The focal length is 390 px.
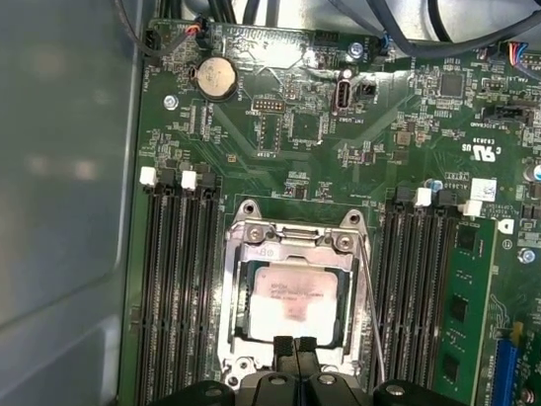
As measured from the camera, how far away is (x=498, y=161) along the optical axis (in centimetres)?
20.3

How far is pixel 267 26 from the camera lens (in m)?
0.205

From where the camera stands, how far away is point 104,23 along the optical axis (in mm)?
166

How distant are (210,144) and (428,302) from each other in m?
0.141

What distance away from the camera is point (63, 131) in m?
0.145

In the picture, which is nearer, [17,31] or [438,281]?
[17,31]

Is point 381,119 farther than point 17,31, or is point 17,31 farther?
point 381,119

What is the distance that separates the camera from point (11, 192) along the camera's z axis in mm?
120

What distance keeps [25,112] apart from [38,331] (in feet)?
0.256

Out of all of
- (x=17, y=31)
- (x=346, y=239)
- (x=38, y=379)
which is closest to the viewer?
(x=17, y=31)

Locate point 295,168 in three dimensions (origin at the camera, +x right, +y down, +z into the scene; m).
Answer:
(0.013, -0.018, 0.207)

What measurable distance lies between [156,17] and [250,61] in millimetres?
60

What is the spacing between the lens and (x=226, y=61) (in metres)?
0.200

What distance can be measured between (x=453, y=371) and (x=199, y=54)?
0.205 m

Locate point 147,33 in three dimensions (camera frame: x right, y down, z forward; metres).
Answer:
(-0.062, -0.086, 0.197)

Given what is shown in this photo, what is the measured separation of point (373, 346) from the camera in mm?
207

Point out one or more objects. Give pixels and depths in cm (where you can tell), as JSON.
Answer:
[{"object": "thin wire locking lever", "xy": [371, 304]}, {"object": "cpu cover", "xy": [291, 242], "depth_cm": 20.2}, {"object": "green circuit board", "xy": [296, 128], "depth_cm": 20.6}]

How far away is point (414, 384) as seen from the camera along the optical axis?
10.9 centimetres
